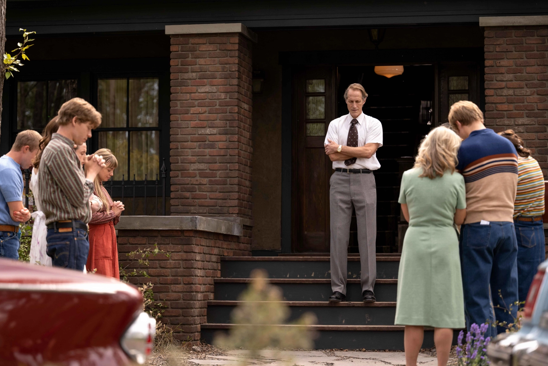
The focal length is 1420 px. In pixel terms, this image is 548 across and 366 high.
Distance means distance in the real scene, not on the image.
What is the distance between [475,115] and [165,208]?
946 centimetres

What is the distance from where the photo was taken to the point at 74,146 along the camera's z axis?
29.5 feet

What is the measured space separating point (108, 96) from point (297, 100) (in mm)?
3046

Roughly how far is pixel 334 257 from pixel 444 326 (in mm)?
5182

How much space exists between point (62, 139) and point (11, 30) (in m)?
10.4

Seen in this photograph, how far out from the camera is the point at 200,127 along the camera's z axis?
17226mm

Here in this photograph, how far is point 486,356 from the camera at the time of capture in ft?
31.0

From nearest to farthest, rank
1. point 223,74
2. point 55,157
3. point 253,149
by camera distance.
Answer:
point 55,157 < point 223,74 < point 253,149

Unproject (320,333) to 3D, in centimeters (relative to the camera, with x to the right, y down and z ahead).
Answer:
(47, 152, 1436)

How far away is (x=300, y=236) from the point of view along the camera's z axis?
19.9 m

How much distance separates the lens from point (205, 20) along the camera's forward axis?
1760 centimetres

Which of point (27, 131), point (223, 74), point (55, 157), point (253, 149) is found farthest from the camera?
point (253, 149)

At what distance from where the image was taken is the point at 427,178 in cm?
953

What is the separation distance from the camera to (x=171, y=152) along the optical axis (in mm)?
17255

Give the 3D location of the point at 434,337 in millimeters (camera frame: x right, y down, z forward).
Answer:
(1075, 1029, 9510)

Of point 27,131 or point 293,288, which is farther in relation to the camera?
point 293,288

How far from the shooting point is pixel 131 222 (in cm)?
1467

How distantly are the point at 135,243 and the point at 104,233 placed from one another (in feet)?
8.62

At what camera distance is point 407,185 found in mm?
9652

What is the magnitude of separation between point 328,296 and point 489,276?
18.3ft

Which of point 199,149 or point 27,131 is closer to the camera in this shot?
point 27,131

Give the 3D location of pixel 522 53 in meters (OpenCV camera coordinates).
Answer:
(2.86, -1.49, 16.38)

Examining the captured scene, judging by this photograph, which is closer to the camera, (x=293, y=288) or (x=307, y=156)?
(x=293, y=288)
